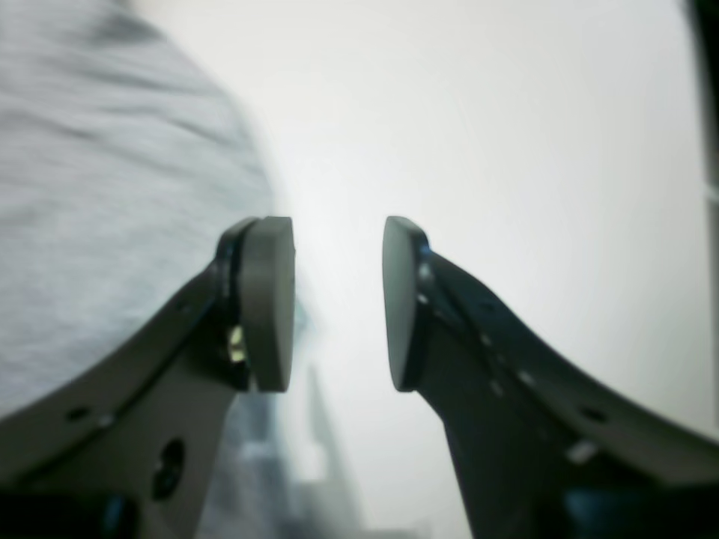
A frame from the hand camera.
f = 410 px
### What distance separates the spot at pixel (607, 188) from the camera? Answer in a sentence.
Seen from the camera, the spot at pixel (607, 188) lies at a depth of 13.7 inches.

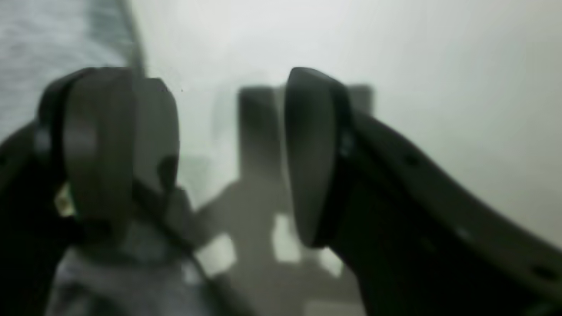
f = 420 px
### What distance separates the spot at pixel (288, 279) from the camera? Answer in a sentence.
Seen from the camera, the spot at pixel (288, 279) lies at a depth of 5.5 inches.

